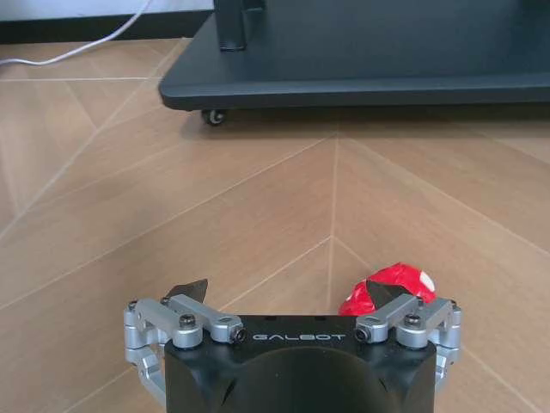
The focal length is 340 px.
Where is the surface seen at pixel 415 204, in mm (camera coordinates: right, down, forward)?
(164, -5, 382)

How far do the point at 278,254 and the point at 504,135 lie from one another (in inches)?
14.15

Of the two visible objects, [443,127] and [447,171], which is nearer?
[447,171]

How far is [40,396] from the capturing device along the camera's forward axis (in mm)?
271

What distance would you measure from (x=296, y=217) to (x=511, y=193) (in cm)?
24.7

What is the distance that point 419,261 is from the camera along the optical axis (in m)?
0.328

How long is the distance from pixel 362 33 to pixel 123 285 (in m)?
0.493

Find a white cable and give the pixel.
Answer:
(78, 49)

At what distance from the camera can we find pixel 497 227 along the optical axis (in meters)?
0.347

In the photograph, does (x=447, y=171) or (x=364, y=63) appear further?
(x=364, y=63)

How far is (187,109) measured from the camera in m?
0.466

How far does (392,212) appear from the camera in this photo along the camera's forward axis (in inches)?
14.83

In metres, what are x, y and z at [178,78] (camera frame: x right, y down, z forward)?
(-0.131, -0.183, 0.470)

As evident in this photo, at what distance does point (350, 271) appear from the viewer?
1.076 feet

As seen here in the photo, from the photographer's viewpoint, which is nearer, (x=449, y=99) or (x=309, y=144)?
(x=449, y=99)

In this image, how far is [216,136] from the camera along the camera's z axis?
519 millimetres

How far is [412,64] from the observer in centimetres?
43.9

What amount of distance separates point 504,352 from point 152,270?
12.73 inches
